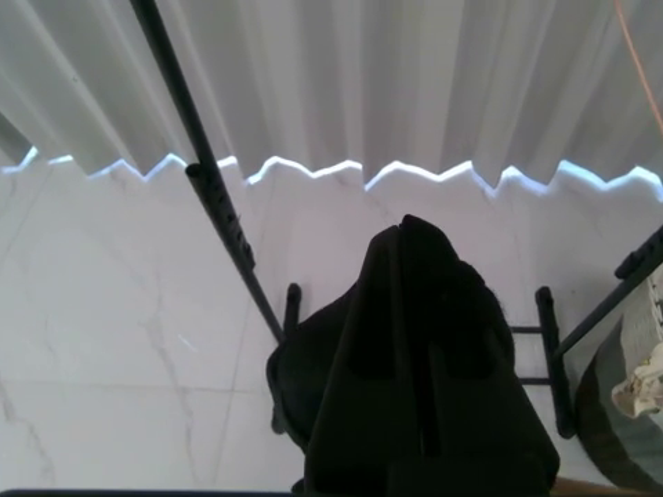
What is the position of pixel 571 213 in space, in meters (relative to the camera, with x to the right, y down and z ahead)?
(0.772, -0.114, 1.387)

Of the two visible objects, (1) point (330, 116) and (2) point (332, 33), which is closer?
(2) point (332, 33)

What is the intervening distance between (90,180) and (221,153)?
0.45 metres

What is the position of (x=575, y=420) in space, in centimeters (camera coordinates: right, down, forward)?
(60.3, 42.6, 106.1)

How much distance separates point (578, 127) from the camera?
1308mm

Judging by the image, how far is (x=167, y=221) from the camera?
145.7 cm

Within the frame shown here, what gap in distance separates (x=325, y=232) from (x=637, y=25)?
971 millimetres

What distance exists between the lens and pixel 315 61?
1.19m

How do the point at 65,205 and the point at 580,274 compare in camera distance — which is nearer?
the point at 580,274

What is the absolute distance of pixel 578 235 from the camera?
53.00 inches

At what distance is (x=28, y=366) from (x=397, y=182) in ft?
3.88

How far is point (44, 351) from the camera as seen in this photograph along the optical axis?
126.3cm

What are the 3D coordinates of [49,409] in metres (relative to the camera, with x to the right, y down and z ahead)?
(-0.713, 0.408, 1.182)

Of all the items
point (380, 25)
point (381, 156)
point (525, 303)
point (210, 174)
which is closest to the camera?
point (210, 174)

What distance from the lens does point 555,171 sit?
4.613ft

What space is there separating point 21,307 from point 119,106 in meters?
0.64

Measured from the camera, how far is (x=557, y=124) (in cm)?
127.9

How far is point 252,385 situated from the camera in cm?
118.1

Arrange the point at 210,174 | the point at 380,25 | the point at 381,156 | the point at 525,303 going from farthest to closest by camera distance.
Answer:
the point at 381,156 → the point at 525,303 → the point at 380,25 → the point at 210,174

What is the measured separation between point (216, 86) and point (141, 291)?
624mm

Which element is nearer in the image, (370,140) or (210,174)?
(210,174)

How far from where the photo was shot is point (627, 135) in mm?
1301

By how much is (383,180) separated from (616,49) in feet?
2.43
